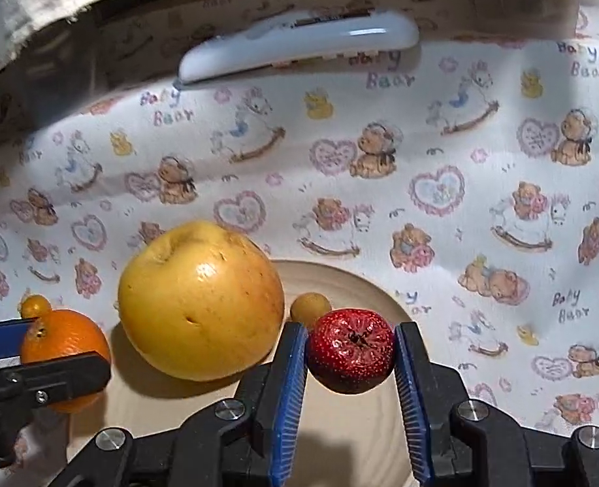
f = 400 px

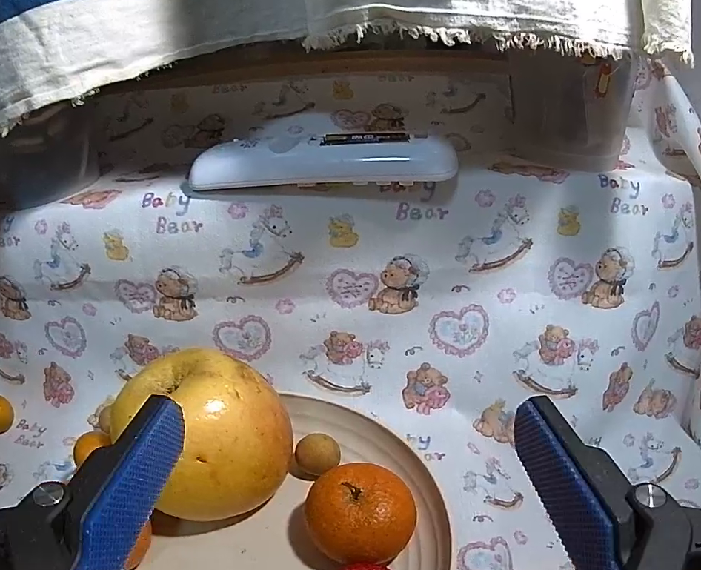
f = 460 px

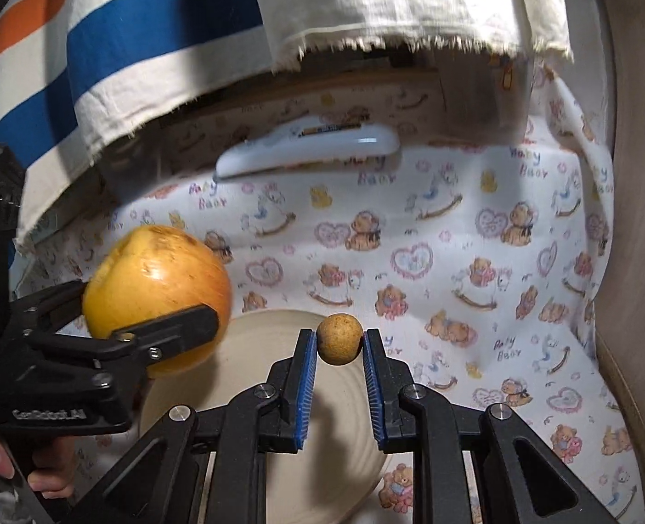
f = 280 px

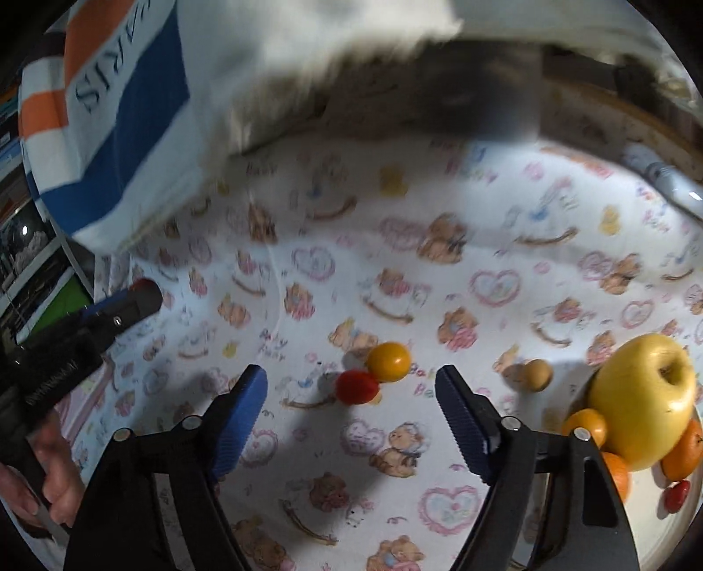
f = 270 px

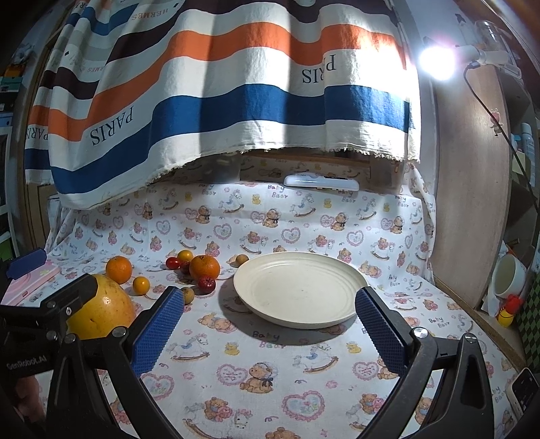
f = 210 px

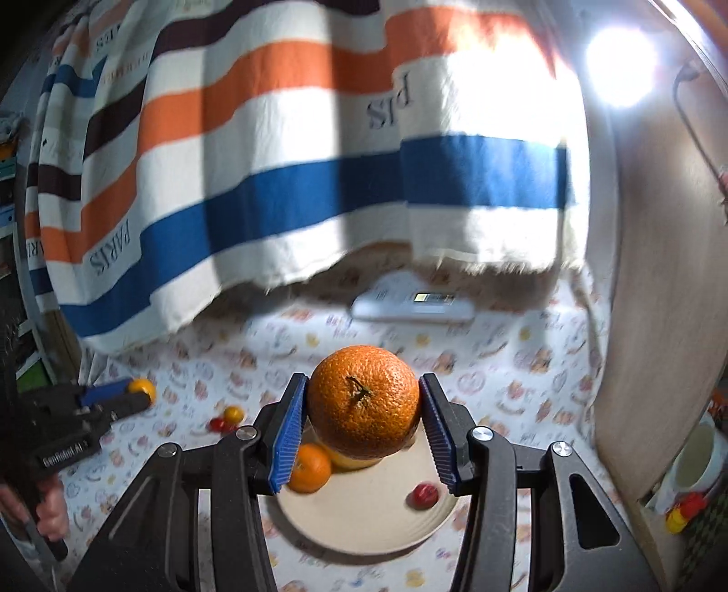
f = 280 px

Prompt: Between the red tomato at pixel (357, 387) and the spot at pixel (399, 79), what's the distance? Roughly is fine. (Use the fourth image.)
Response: Around 26cm, point to point.

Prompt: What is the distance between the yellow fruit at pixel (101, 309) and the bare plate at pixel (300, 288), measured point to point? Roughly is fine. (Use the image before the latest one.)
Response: I'd say 26cm.

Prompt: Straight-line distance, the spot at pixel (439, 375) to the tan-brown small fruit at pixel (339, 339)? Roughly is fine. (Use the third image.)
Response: That's roughly 14cm.

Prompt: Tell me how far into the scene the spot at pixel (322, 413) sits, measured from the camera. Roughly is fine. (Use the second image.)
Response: Around 25cm.

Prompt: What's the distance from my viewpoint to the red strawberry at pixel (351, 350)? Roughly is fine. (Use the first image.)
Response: Around 11cm.

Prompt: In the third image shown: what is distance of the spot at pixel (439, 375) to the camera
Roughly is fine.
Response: About 20cm from the camera.

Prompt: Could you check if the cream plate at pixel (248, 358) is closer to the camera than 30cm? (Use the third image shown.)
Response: yes

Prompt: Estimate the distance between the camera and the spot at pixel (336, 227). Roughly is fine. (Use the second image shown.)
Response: 24cm, roughly.

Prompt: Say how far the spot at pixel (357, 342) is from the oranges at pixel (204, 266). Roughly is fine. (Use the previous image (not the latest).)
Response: My estimate is 24cm.

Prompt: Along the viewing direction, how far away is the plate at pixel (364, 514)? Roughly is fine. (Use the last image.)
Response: I'd estimate 22cm.

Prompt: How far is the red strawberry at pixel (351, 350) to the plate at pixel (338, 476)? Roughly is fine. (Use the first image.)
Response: About 9cm, straight-line.

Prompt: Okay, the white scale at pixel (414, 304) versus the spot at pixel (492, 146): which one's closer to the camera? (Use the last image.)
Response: The spot at pixel (492, 146).

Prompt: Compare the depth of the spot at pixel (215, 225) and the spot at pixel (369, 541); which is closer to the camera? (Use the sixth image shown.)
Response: The spot at pixel (369, 541) is nearer the lens.

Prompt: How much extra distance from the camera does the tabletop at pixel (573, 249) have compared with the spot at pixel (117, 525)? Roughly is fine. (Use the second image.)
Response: 18cm farther.

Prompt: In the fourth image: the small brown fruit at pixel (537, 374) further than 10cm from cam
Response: yes

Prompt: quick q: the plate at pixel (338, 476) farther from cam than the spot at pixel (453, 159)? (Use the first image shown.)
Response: no

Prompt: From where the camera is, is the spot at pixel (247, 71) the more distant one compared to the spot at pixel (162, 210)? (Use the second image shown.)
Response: yes

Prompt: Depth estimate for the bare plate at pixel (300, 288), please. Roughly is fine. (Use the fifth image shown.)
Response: Roughly 30cm from the viewpoint.

